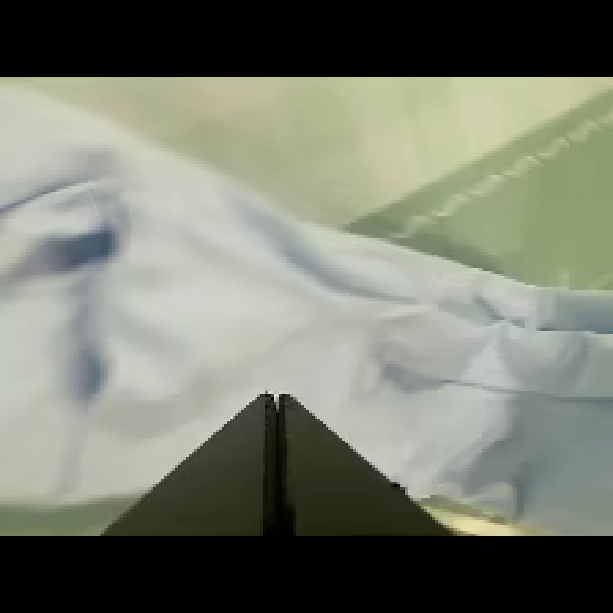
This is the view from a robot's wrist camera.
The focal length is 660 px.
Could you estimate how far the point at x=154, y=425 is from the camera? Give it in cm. Roughly 34.1cm from the viewpoint.
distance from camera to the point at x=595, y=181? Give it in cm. Maybe 49.2cm.
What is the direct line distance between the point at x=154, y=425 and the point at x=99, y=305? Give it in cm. ~7.1cm
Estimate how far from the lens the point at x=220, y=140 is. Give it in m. 0.328m or so.
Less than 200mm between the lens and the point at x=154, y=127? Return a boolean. False
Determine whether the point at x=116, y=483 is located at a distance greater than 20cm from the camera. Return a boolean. True
